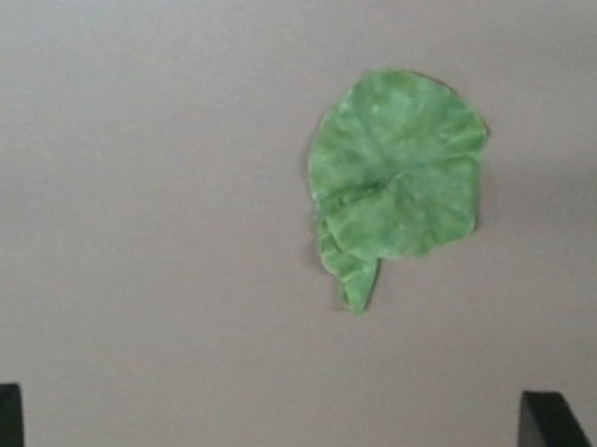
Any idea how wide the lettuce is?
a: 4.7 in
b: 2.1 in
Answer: a
